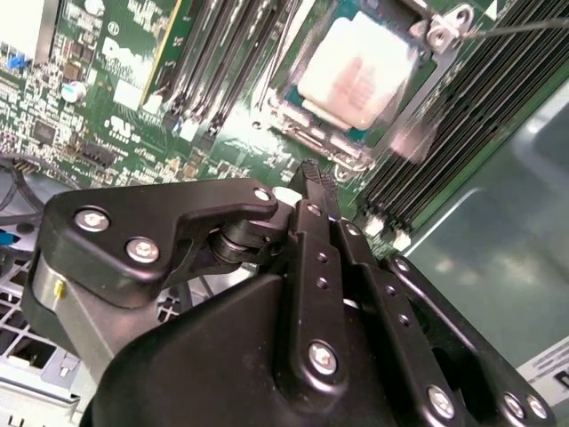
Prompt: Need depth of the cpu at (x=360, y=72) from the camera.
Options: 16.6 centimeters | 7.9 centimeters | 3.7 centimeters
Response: 16.6 centimeters

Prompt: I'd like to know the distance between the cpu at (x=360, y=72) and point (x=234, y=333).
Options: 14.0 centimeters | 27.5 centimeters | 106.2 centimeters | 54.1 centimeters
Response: 14.0 centimeters

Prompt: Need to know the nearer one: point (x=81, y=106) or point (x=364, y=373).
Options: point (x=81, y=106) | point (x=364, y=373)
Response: point (x=364, y=373)

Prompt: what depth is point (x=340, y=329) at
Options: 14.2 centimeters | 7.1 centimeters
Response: 7.1 centimeters

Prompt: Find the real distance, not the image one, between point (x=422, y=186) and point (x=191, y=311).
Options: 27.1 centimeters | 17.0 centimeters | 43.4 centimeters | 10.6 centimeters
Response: 17.0 centimeters

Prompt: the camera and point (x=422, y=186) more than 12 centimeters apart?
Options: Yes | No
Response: Yes

